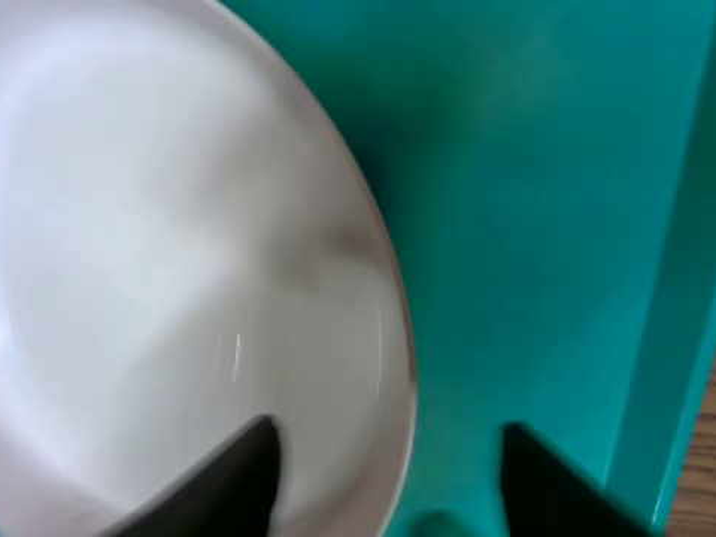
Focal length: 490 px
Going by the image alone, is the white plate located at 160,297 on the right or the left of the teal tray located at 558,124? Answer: left
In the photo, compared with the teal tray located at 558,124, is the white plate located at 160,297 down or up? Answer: down
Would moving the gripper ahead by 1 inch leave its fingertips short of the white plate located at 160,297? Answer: yes
